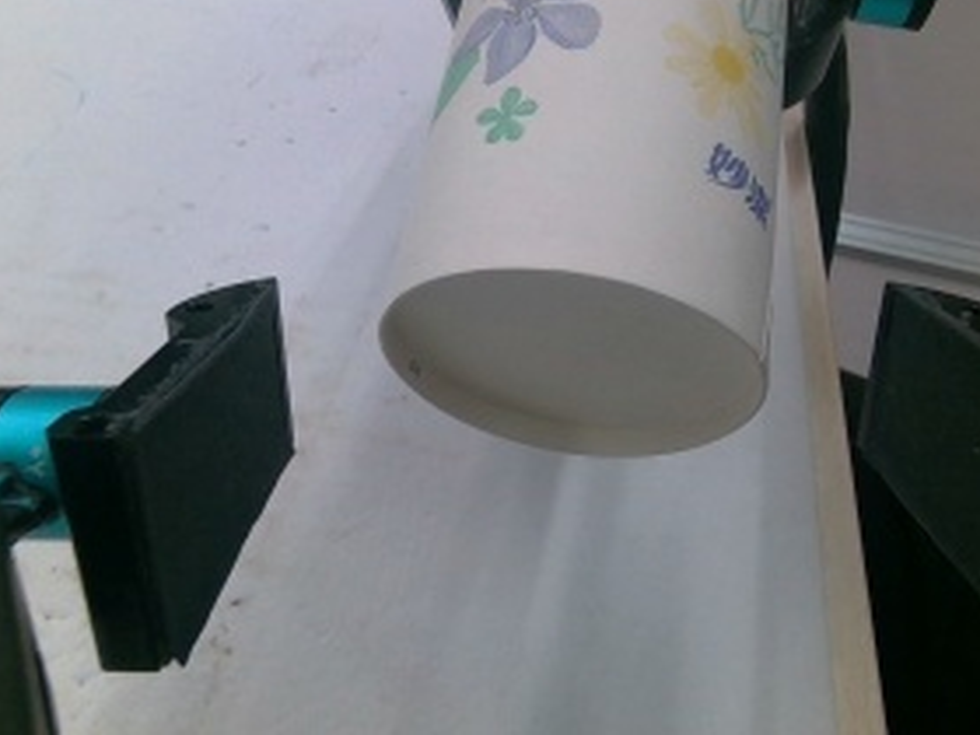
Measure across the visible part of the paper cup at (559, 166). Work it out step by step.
Physical size ≈ 4.7 cm
Endpoints: (428, 159), (774, 180)
Size in the image = sqrt((774 - 428)^2 + (180 - 159)^2) = 347 px
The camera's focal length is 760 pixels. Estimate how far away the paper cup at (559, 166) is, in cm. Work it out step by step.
Depth = focal length * physical size / size in the image = 760 * 4.7 / 347 = 10.3 cm
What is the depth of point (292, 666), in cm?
17.6
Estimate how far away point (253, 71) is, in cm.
35.0
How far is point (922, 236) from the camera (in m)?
1.18
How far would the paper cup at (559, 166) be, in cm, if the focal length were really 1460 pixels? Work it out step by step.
Depth = focal length * physical size / size in the image = 1460 * 4.7 / 347 = 19.8 cm
